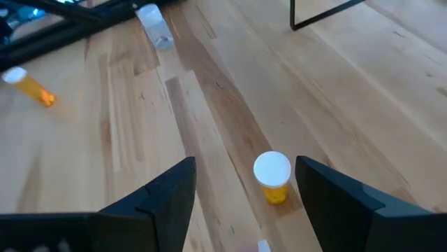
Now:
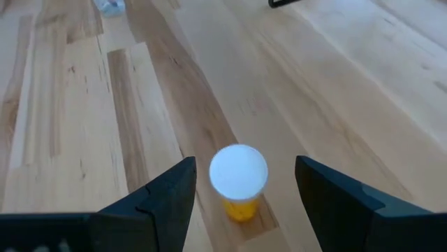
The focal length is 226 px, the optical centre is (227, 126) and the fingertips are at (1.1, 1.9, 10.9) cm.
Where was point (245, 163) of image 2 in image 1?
[276, 163]
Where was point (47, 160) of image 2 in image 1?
[136, 164]
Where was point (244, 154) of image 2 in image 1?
[276, 158]
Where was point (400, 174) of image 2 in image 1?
[402, 169]
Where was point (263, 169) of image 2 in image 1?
[288, 167]
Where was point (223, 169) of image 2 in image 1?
[262, 167]
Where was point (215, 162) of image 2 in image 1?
[256, 163]
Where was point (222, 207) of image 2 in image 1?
[262, 193]
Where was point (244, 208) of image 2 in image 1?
[277, 194]
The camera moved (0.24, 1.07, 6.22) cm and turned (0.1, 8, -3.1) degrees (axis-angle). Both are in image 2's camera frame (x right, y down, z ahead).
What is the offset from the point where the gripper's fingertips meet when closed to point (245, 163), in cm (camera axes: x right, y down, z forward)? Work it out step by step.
Same point in image 1: (276, 163)
Lens distortion: small
With the camera's turn undone = (276, 163) rotated by (-0.1, -8, 3.1) degrees = (242, 164)
Disparity in x = 242 - 245 = -3 px, too small to triangulate
Estimated depth ≈ 10.1 cm
Right of the camera = (x - centre x) × depth / focal length = (245 - 227) × 10.1 / 226 = 0.8 cm
Down from the camera = (y - centre y) × depth / focal length = (163 - 126) × 10.1 / 226 = 1.7 cm
Offset = (right, down, depth) - fingertips = (0.8, 1.7, 10.1) - (1.1, 1.9, 10.9) = (-0.3, -0.2, -0.8) cm
Between the fingers? yes
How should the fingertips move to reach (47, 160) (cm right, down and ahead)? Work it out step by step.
Same point in image 1: (136, 164)
Lens distortion: small
With the camera's turn undone = (136, 164) rotated by (-0.1, -8, 3.1) degrees = (95, 161)
Disparity in x = 95 - 47 = 48 px
Pixels from centre = 95 - 227 = -132 px
Depth = (focal length × move right - pixels from centre × move ahead) / disparity = (226 × 0.24 - (-132) × 6.22) / 48 = (54.24 - (-821.04)) / 48 = 875.28 / 48 = 18.2 cm
Right of the camera ≈ -14.8 cm
Down from the camera ≈ 2.8 cm
Offset = (right, down, depth) - fingertips = (-14.8, 2.8, 18.2) - (1.1, 1.9, 10.9) = (-15.9, 0.9, 7.3) cm
Between the fingers? no
